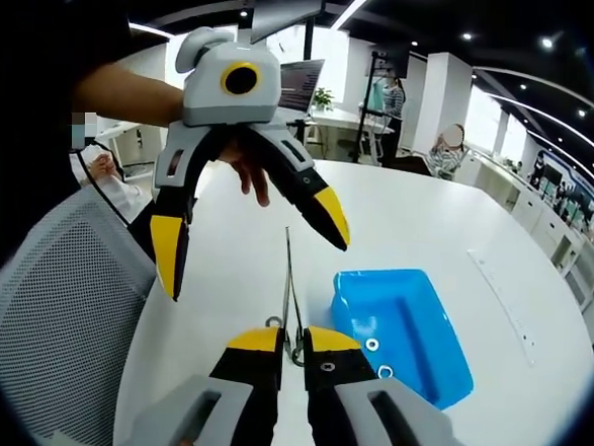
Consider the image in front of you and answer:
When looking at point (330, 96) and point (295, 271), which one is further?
point (330, 96)

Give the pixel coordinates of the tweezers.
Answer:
(289, 278)

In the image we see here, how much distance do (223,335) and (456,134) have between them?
2.433 metres

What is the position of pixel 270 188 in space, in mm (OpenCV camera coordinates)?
(-61, -81, 488)

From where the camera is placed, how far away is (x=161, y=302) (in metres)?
0.214

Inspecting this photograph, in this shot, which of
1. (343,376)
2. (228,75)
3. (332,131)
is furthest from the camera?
(332,131)

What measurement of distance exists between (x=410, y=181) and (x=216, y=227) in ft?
2.011

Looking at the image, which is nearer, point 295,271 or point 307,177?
point 307,177

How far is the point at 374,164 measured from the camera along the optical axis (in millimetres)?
2223

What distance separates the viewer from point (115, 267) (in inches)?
7.68

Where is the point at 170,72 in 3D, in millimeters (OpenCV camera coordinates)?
(-2211, -2685, 2572)

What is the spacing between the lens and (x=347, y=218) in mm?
410

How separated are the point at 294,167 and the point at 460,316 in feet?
1.015

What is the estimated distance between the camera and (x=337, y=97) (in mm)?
3637

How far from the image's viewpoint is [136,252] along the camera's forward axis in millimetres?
228

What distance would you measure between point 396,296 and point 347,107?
431.7 centimetres

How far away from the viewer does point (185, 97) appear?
120mm

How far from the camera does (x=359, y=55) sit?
311.7cm
